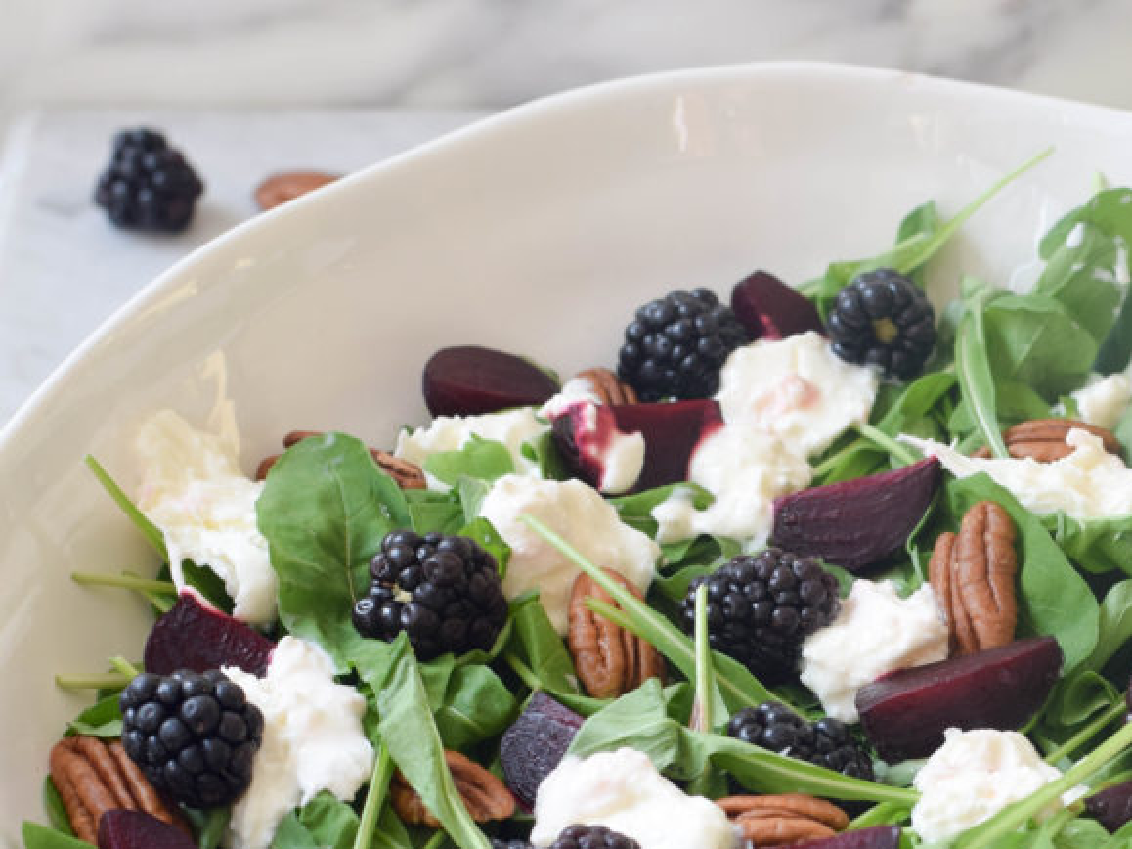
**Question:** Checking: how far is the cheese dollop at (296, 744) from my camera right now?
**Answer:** 58.4 cm

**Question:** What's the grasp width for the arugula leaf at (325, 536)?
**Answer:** 2.5 cm

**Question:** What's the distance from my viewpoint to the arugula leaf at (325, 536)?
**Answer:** 61.6 cm

